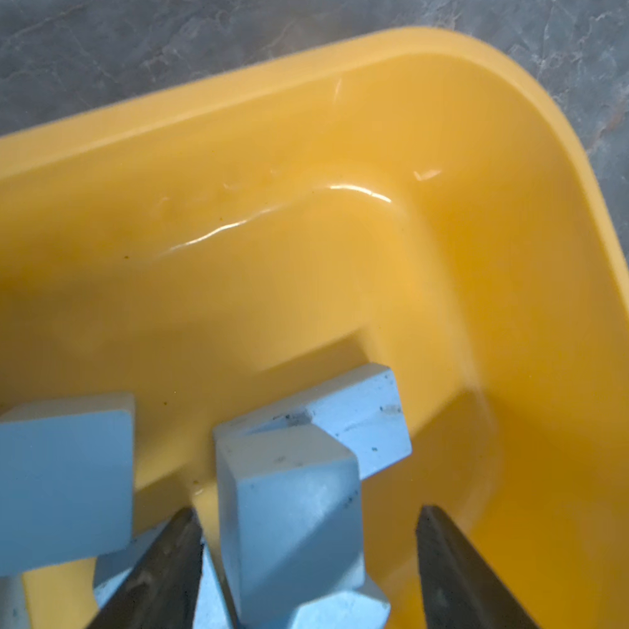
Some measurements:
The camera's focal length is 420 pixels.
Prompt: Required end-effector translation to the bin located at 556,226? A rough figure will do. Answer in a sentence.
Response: Move 7 centimetres right, 5 centimetres up and 5 centimetres forward.

